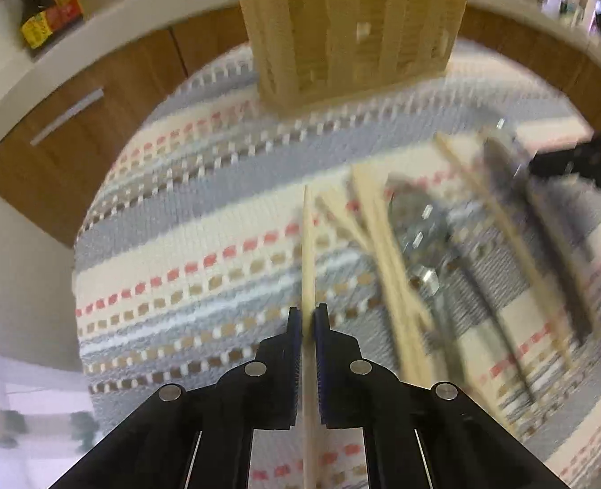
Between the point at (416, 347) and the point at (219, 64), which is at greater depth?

point at (219, 64)

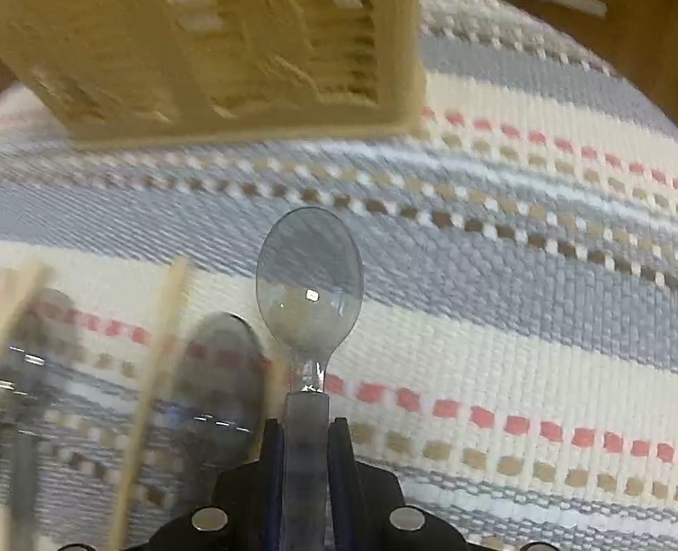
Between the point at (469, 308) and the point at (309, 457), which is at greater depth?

point at (469, 308)

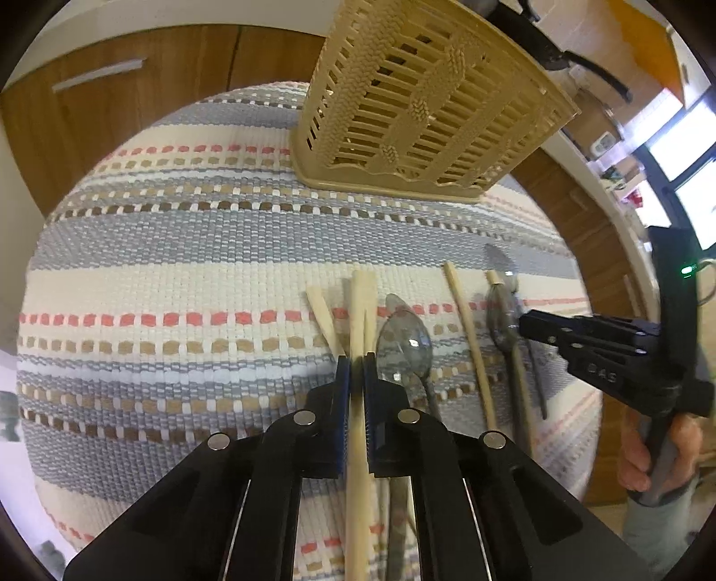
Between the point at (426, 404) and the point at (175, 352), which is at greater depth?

point at (426, 404)

